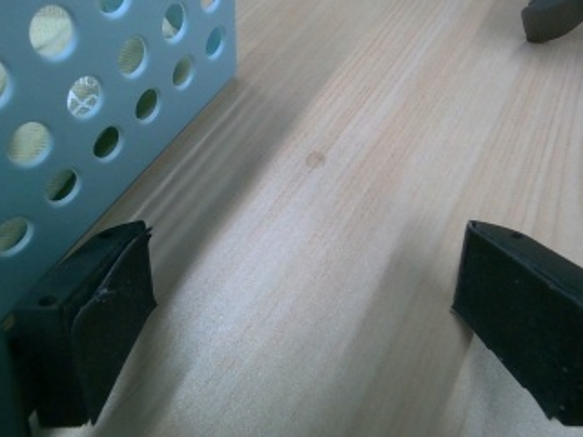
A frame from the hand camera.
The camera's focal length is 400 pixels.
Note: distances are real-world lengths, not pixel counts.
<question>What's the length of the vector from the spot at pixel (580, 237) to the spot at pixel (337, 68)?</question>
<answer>3.7 inches</answer>
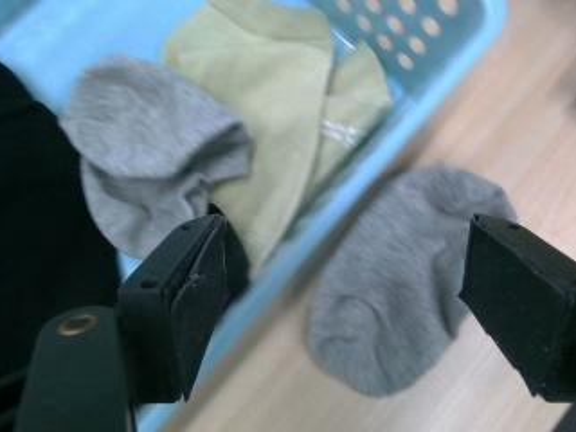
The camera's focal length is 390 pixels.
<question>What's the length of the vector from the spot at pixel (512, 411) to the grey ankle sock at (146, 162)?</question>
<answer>9.4 inches</answer>
